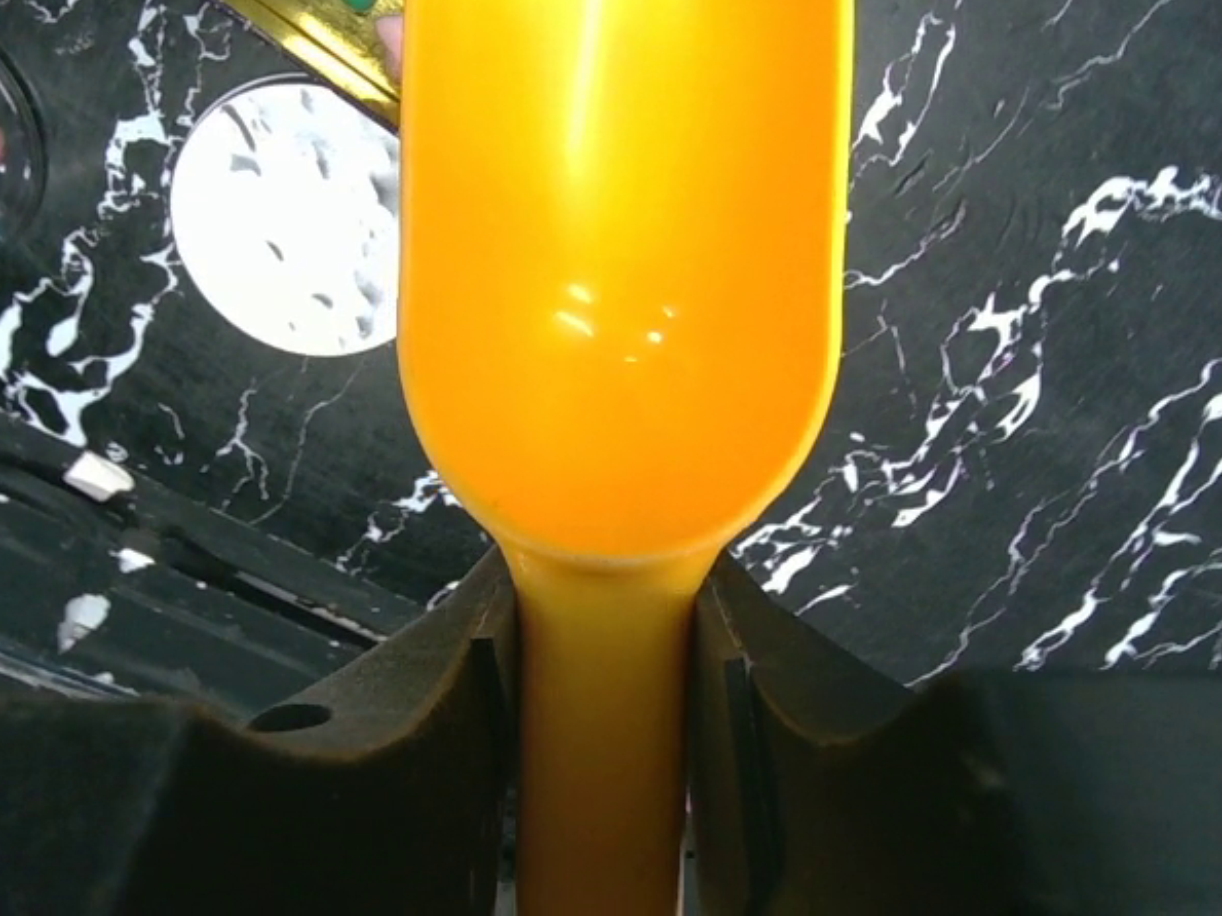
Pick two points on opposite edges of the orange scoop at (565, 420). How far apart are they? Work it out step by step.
Actual size ≈ 5.3 cm
Endpoints: (412, 418), (821, 425)
Size in pixels = √((821 - 412)² + (425 - 418)²) = 409 px
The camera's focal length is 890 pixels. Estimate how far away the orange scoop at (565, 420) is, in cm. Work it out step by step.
Distance from the camera = focal length · actual size / size in pixels = 890 · 5.3 / 409 = 11.5 cm
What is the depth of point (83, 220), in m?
0.266
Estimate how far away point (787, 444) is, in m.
0.116
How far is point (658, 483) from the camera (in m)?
0.114
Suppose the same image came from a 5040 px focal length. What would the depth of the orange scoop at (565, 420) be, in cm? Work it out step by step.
Distance from the camera = focal length · actual size / size in pixels = 5040 · 5.3 / 409 = 65.3 cm
